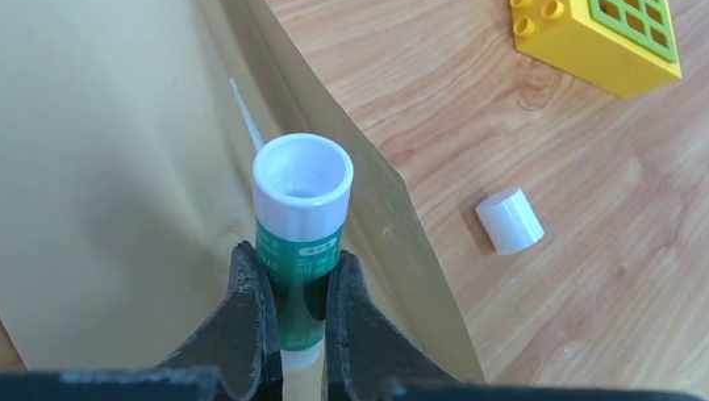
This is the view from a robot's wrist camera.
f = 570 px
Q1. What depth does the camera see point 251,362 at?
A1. roughly 0.078 meters

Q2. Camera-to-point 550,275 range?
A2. roughly 0.258 meters

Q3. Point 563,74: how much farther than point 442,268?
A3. roughly 0.087 meters

